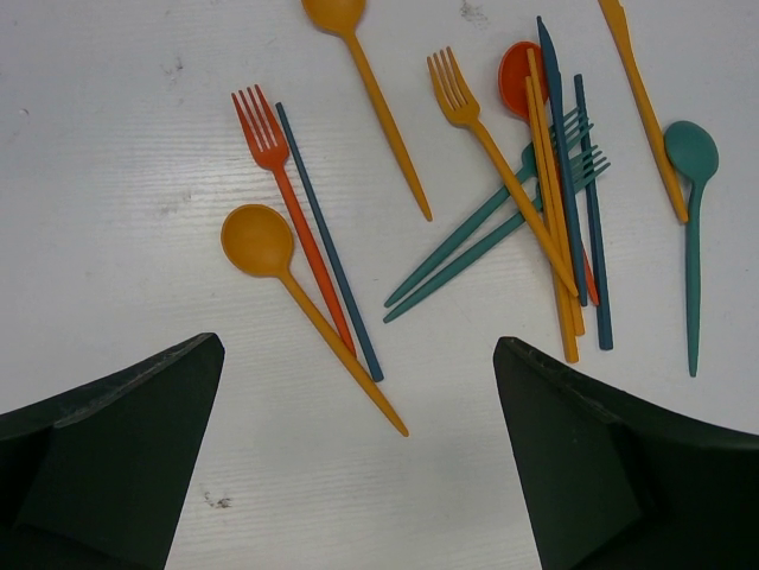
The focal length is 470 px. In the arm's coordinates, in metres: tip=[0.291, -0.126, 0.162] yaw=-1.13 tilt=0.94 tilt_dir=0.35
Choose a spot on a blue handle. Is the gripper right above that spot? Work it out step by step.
Blue handle: at (359, 327)
Going straight down, the gripper lands at: (338, 330)
Offset right in the picture ≈ 0.014 m
Offset up in the picture ≈ 0.001 m
Picture right, in the arm's axes = (cos(yaw), sin(yaw)) = (cos(-1.13), sin(-1.13)) = (0.427, -0.904)
Picture up, in the arm's axes = (-sin(yaw), cos(yaw)) = (0.904, 0.427)
Move = offset right * picture right + offset up * picture up = 0.014 * (0.427, -0.904) + 0.001 * (0.904, 0.427) = (0.007, -0.012) m
New position = tip + move = (0.291, -0.126) + (0.007, -0.012) = (0.298, -0.138) m
Length of the move = sqrt(0.007^2 + (-0.012)^2) = 0.014 m
Lined up (within 0.02 m)? 0.014 < 0.02, so yes
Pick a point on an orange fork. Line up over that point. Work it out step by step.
Orange fork: at (265, 137)
Going straight down, the gripper lands at: (338, 330)
Offset right in the picture ≈ -0.047 m
Offset up in the picture ≈ 0.119 m
Picture right, in the arm's axes = (cos(yaw), sin(yaw)) = (cos(-1.13), sin(-1.13)) = (0.427, -0.904)
Picture up, in the arm's axes = (-sin(yaw), cos(yaw)) = (0.904, 0.427)
Move = offset right * picture right + offset up * picture up = -0.047 * (0.427, -0.904) + 0.119 * (0.904, 0.427) = (0.088, 0.093) m
New position = tip + move = (0.291, -0.126) + (0.088, 0.093) = (0.379, -0.033) m
Length of the move = sqrt(0.088^2 + 0.093^2) = 0.128 m
Lined up to begin with (within 0.02 m)? 0.128 >= 0.02, so no
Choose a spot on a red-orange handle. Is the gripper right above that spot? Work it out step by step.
Red-orange handle: at (314, 258)
Going straight down, the gripper lands at: (338, 330)
Offset right in the picture ≈ -0.014 m
Offset up in the picture ≈ 0.044 m
Picture right, in the arm's axes = (cos(yaw), sin(yaw)) = (cos(-1.13), sin(-1.13)) = (0.427, -0.904)
Picture up, in the arm's axes = (-sin(yaw), cos(yaw)) = (0.904, 0.427)
Move = offset right * picture right + offset up * picture up = -0.014 * (0.427, -0.904) + 0.044 * (0.904, 0.427) = (0.034, 0.031) m
New position = tip + move = (0.291, -0.126) + (0.034, 0.031) = (0.325, -0.095) m
Length of the move = sqrt(0.034^2 + 0.031^2) = 0.046 m
Lined up (within 0.02 m)? 0.046 >= 0.02, so no
